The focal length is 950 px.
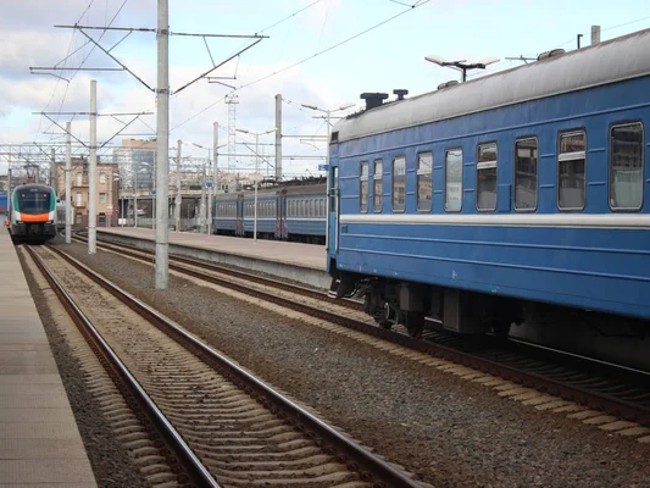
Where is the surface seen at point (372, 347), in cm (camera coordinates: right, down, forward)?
(69, 149, 1378)

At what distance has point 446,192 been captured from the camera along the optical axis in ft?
38.9

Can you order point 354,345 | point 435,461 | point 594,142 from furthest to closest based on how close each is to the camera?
point 354,345, point 594,142, point 435,461

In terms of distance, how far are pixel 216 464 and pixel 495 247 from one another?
4480 mm

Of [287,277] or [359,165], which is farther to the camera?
[287,277]

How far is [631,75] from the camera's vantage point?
329 inches

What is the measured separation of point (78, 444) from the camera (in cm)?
743

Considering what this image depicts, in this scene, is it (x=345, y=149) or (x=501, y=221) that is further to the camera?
(x=345, y=149)

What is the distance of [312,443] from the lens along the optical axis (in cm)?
809

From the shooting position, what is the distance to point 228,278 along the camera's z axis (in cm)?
2926

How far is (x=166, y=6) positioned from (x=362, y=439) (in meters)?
18.9

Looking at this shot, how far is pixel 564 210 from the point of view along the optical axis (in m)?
9.27

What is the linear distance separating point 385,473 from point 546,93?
4702mm

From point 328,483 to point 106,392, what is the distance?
455cm

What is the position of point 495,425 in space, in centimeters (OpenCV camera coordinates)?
(157, 167, 877)

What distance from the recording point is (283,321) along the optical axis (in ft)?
56.7

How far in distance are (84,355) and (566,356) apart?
6.68m

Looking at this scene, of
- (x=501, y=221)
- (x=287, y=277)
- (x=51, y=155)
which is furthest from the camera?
(x=51, y=155)

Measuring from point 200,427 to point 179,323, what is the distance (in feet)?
28.3

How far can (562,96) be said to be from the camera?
940cm

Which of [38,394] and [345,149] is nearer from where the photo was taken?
[38,394]

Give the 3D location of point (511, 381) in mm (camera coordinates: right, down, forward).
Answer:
(2100, 1544, 10704)

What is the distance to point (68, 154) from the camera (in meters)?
55.7
